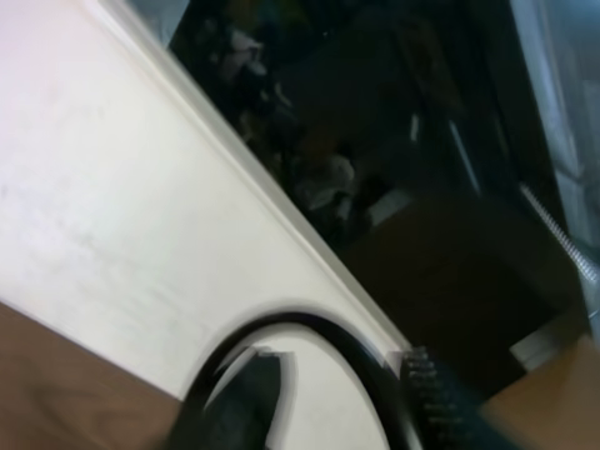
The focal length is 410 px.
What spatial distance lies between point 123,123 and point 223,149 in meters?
0.118

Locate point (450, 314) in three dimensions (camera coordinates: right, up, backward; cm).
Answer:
(39.1, -23.1, -101.6)

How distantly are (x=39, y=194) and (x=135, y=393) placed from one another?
351 mm

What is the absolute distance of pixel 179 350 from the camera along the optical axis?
69.6 centimetres

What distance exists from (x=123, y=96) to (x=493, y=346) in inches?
41.96

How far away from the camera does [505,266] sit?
1.012 m

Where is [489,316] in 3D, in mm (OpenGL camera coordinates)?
(512, -248, -1048)

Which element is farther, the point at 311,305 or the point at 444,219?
the point at 444,219

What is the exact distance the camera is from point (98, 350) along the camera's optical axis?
65.9 cm

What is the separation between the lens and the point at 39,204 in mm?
524

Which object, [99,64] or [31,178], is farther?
[31,178]

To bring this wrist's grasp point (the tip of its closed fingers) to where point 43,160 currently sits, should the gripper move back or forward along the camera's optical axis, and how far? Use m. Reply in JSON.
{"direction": "forward", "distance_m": 0.404}

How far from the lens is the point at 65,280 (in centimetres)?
58.4

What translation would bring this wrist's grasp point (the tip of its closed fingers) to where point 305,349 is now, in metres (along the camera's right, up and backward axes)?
(0.004, -0.203, -0.680)

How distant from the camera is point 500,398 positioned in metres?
1.017

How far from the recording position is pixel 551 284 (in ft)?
3.481

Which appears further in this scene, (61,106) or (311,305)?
(311,305)

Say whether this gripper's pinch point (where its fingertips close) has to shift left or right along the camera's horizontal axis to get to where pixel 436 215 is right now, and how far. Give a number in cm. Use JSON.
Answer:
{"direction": "right", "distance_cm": 31.3}

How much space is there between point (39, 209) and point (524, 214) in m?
0.996

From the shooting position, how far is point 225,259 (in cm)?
62.6

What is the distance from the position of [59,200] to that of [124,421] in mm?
339

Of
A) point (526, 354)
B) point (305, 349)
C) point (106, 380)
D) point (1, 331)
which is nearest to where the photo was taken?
point (1, 331)

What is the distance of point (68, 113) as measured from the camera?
480 millimetres

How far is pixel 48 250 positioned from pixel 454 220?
0.794 metres

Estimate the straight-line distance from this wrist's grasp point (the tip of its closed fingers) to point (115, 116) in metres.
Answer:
0.482

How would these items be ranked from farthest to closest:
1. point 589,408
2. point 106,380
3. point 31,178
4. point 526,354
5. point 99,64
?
1. point 526,354
2. point 589,408
3. point 106,380
4. point 31,178
5. point 99,64

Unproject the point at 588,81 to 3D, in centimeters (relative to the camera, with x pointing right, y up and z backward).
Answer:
(155.1, 77.3, -202.6)
